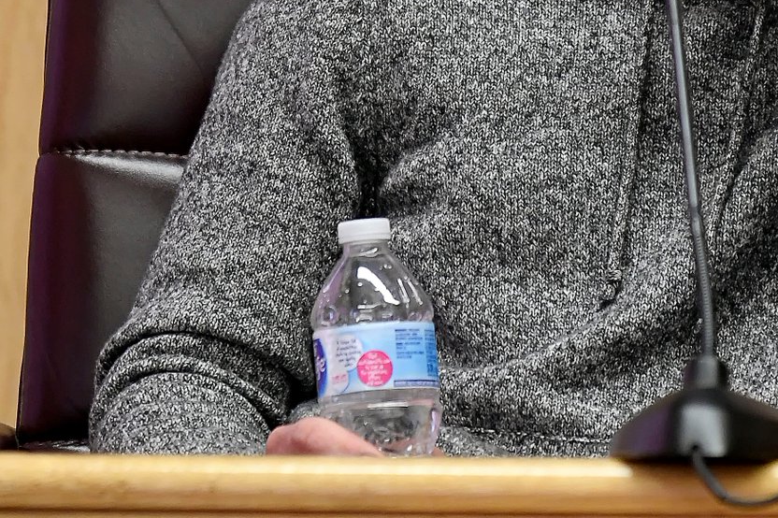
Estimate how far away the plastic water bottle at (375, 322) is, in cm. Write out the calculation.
Edge pixels: (365, 218), (386, 453)
Actual span: about 12.4 cm
Span in pixels = sqrt((386 - 365)^2 + (453 - 218)^2) = 236 px
Focal length: about 8940 px
Depth = focal length * actual span / span in pixels = 8940 * 12.4 / 236 = 469.7 cm
